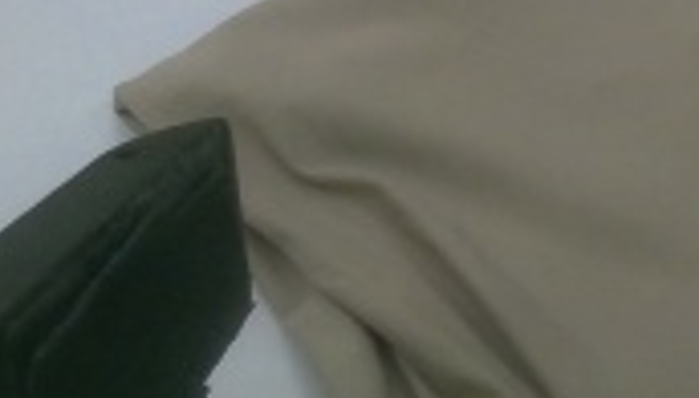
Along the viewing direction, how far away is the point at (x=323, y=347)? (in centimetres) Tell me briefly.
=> Estimated at 19.8 cm.
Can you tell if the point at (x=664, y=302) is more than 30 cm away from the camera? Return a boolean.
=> false
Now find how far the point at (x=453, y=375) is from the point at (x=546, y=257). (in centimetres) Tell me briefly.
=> roughly 3.6 cm
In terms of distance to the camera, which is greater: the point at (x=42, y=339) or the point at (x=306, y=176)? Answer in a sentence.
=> The point at (x=306, y=176) is farther.
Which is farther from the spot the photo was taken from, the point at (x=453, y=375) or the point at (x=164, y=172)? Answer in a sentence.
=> The more distant is the point at (x=453, y=375).
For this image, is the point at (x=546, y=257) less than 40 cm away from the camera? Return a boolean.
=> true
